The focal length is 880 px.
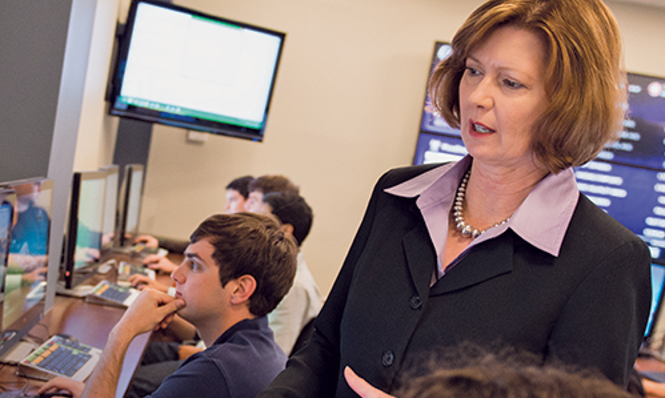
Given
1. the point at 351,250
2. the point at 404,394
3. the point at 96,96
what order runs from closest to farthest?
the point at 404,394
the point at 351,250
the point at 96,96

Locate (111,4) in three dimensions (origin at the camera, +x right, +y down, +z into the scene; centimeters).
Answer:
(-115, -101, 454)

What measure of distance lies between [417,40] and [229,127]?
5.69 ft

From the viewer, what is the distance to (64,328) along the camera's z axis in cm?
286

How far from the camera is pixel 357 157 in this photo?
5972 mm

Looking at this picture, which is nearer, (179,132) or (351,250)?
(351,250)

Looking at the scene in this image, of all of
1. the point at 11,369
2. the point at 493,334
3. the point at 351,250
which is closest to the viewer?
the point at 493,334

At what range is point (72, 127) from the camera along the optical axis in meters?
3.04

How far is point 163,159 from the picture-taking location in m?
5.79

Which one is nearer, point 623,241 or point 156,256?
point 623,241

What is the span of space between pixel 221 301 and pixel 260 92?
3022mm

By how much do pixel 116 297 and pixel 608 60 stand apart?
2570 millimetres

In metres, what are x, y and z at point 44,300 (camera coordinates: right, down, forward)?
(-0.95, 0.33, 2.82)

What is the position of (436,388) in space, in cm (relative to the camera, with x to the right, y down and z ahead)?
(8, 15, 68)

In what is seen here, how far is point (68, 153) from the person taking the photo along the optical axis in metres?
3.06

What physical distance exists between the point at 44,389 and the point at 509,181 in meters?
1.24

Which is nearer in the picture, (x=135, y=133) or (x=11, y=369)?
(x=11, y=369)

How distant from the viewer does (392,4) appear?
5.95 m

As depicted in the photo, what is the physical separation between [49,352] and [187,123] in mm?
2392

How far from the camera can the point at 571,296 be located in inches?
49.6

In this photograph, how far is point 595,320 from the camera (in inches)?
48.9

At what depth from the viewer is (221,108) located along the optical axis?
4749 millimetres

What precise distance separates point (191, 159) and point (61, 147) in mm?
2902
